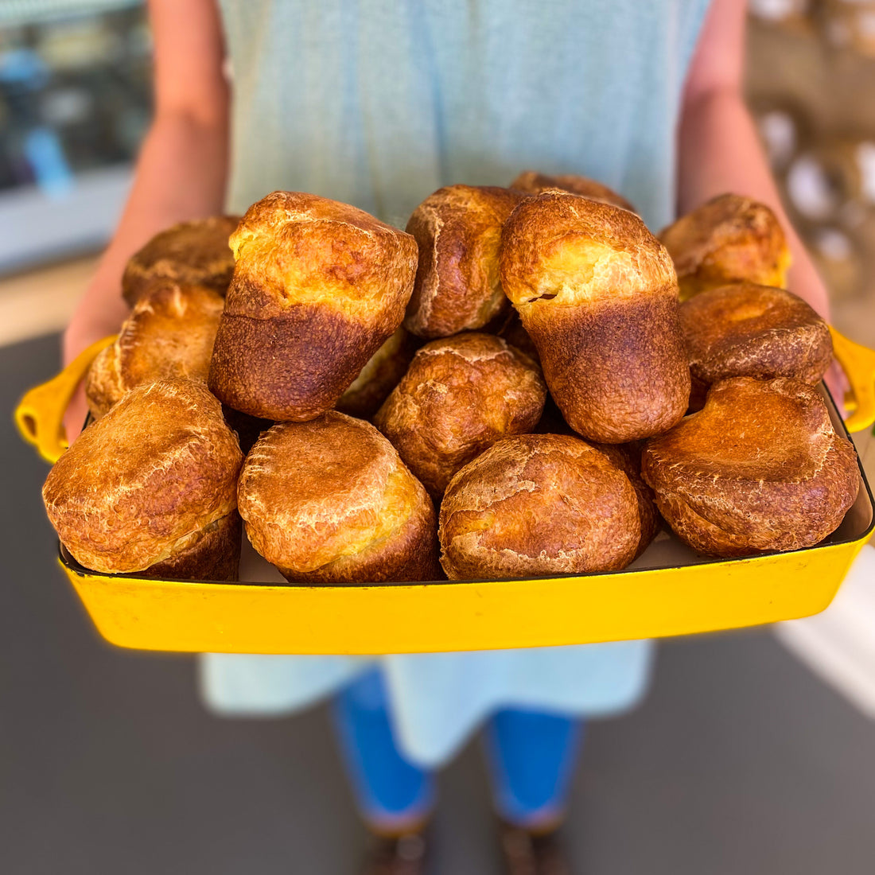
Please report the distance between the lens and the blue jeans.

49.7 inches

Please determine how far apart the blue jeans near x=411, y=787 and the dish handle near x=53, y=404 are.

27.4 inches

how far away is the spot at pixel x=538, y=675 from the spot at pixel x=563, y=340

22.4 inches

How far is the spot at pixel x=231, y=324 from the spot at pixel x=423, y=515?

5.6 inches

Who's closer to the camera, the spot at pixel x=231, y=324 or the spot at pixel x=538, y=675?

The spot at pixel x=231, y=324

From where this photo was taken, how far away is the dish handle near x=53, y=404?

27.9 inches

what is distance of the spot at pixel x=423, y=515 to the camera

25.6 inches

